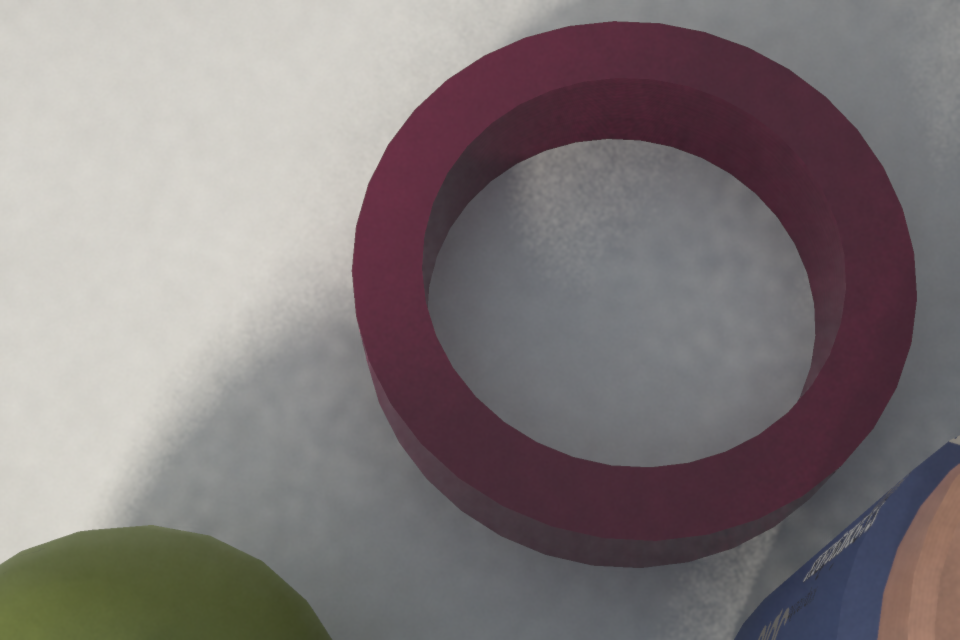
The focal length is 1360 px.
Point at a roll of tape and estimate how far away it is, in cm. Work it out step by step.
Pixel: (700, 119)
Opposite edges: (432, 93), (823, 484)
Size in the image = √((823 - 432)² + (484 - 93)²) = 553 px
Physical size ≈ 10.1 cm
Distance from the camera = focal length · physical size / size in the image = 1360 · 10.1 / 553 = 24.8 cm
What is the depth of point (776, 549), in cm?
25.0
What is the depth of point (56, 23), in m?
0.291
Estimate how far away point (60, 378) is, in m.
0.262
